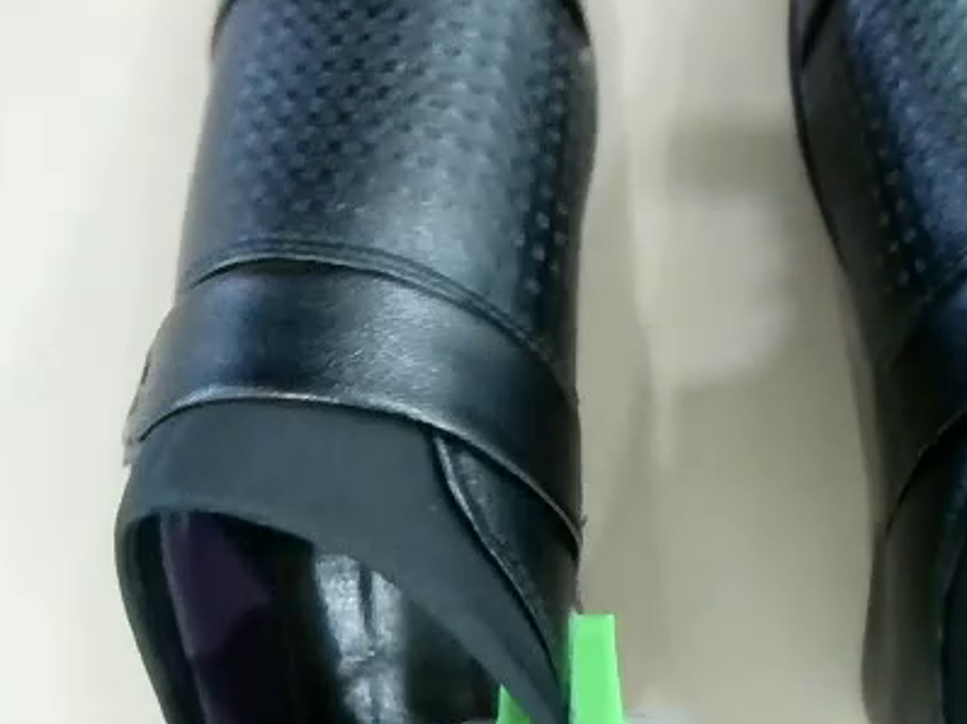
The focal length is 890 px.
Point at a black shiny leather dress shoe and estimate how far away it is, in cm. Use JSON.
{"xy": [351, 516], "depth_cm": 10.4}
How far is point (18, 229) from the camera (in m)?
0.21
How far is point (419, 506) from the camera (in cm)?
10.8
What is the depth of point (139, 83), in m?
0.21
